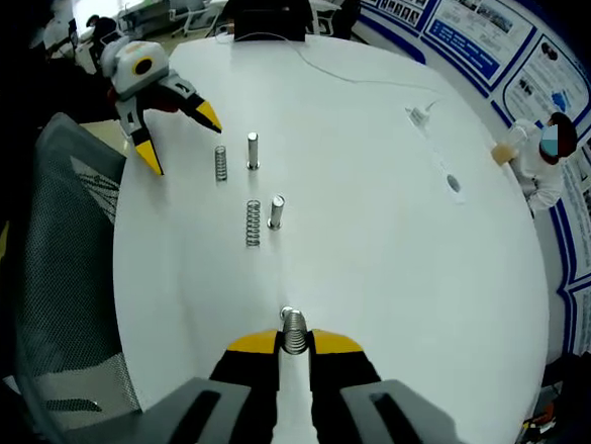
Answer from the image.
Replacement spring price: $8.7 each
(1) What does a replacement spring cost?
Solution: A replacement spring costs $8.7.
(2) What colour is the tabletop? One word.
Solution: White
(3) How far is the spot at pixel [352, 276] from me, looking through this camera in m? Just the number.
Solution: 0.242
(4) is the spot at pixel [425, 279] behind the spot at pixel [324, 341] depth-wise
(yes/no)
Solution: yes
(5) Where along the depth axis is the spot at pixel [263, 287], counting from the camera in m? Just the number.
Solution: 0.223
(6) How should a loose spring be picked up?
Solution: Grip it gently by its sides
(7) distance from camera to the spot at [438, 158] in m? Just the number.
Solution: 0.369
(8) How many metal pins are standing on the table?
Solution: Two pins
